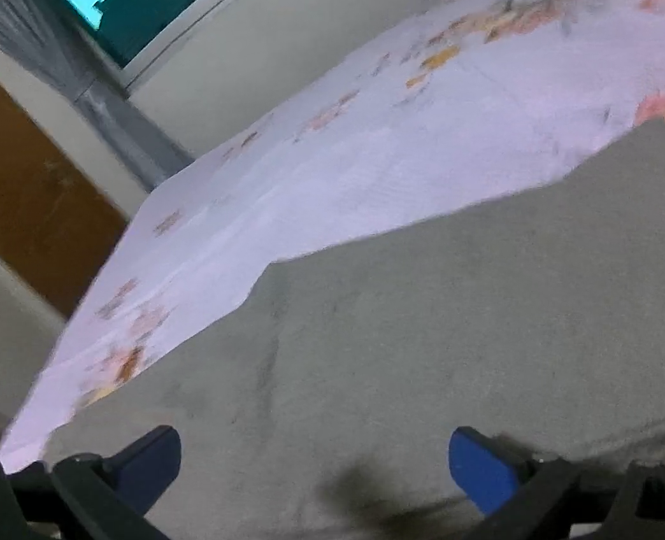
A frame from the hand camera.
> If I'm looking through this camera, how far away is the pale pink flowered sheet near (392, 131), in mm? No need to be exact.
531mm
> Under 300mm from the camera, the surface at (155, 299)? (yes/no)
No
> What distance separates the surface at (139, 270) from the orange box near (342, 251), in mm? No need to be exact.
Can't see any orange box
